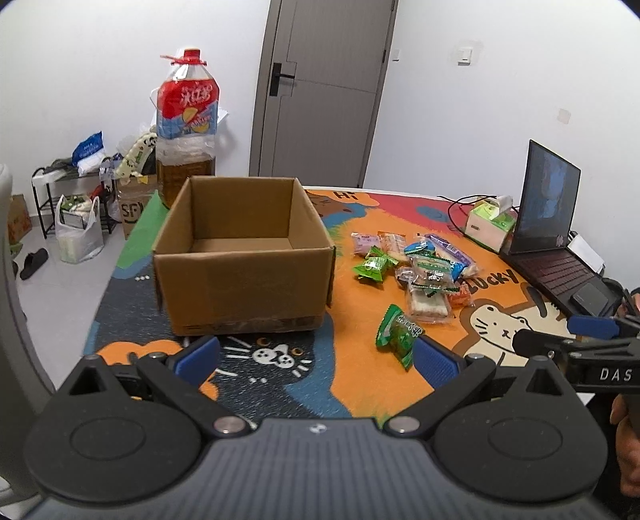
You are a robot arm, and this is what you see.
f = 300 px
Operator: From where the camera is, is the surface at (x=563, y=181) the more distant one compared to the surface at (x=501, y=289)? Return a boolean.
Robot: true
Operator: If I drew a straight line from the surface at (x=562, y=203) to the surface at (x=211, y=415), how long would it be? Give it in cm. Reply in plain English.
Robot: Best guess: 82.1 centimeters.
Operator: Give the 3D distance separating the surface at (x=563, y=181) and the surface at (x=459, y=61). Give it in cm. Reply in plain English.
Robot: About 101.2 centimeters, straight-line.
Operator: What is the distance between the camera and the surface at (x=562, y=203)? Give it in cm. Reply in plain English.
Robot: I'd estimate 54.3 centimeters.
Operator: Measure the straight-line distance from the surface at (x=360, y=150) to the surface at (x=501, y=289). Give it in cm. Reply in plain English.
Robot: The distance is about 187.5 centimeters.
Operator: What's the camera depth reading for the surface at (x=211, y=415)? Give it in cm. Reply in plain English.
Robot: 6.2 centimeters from the camera.
